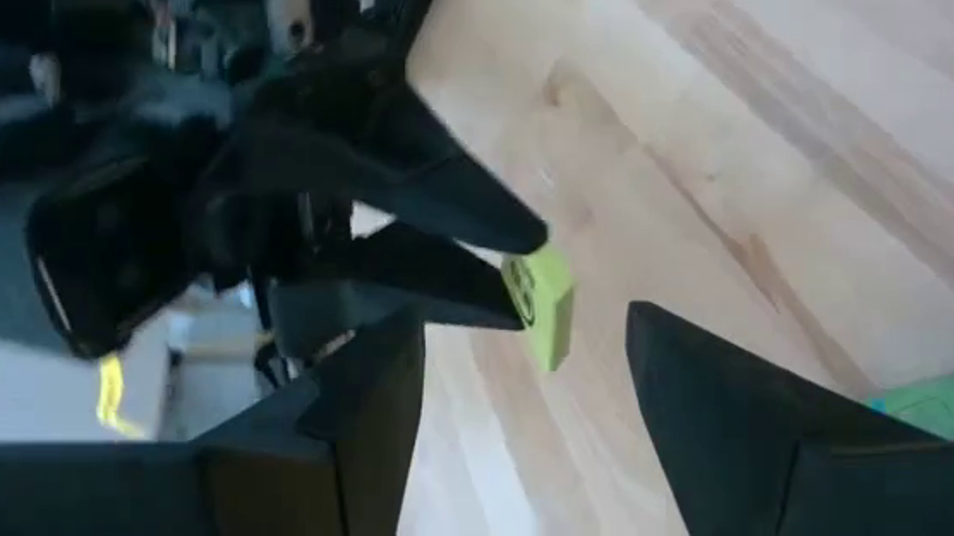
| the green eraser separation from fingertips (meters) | 0.02 |
